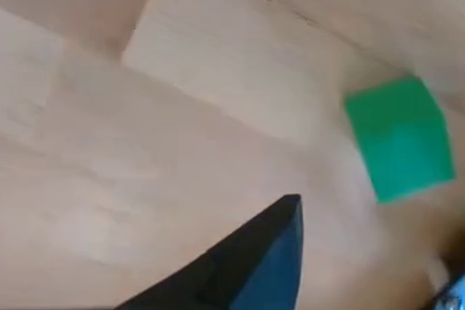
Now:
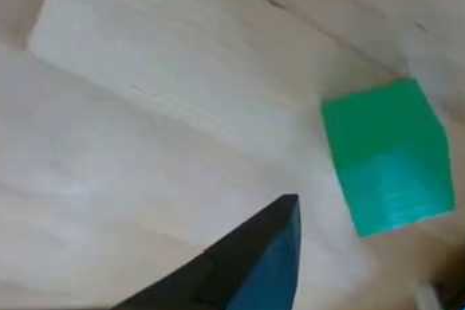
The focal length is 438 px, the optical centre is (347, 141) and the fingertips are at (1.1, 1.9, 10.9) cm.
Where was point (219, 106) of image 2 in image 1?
[263, 104]
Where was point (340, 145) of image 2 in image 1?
[362, 130]
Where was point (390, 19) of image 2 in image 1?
[397, 30]
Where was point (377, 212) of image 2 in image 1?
[392, 177]
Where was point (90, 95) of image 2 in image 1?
[166, 98]
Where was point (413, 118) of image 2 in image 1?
[418, 104]
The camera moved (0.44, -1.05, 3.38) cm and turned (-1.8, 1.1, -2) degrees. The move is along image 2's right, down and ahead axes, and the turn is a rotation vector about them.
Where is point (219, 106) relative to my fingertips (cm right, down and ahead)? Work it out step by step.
Match in image 1: (263, 104)
Lens distortion: small
Corrected for the turn = (263, 104) rotated by (1.8, -1.1, 2) degrees = (256, 87)
Parallax in x = 256 - 219 = 37 px
Pixels from centre = 256 - 347 = -91 px
Depth = (focal length × move right - pixels from centre × move ahead) / parallax = (438 × 0.44 - (-91) × 3.38) / 37 = (192.72 - (-307.58)) / 37 = 500.3 / 37 = 13.5 cm
Right of the camera = (x - centre x) × depth / focal length = (219 - 347) × 13.5 / 438 = -3.9 cm
Down from the camera = (y - centre y) × depth / focal length = (106 - 141) × 13.5 / 438 = -1.1 cm
From the fingertips = (right, down, depth) - fingertips = (-3.9, -1.1, 13.5) - (1.1, 1.9, 10.9) = (-5.0, -3.0, 2.6) cm
Between the fingers? no
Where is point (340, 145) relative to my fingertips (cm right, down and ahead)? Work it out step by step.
Match in image 1: (362, 130)
Lens distortion: small
Corrected for the turn = (362, 130) rotated by (1.8, -1.1, 2) degrees = (354, 117)
Parallax in y = 117 - 145 = -28 px
Pixels from centre = 117 - 141 = -24 px
Depth = (focal length × move down - pixels from centre × move ahead) / parallax = (438 × (-1.05) - (-24) × 3.38) / (-28) = (-459.9 - (-81.12)) / (-28) = -378.78 / (-28) = 13.5 cm
Right of the camera = (x - centre x) × depth / focal length = (340 - 347) × 13.5 / 438 = -0.2 cm
Down from the camera = (y - centre y) × depth / focal length = (145 - 141) × 13.5 / 438 = 0.1 cm
From the fingertips = (right, down, depth) - fingertips = (-0.2, 0.1, 13.5) - (1.1, 1.9, 10.9) = (-1.3, -1.8, 2.6) cm
Between the fingers? no
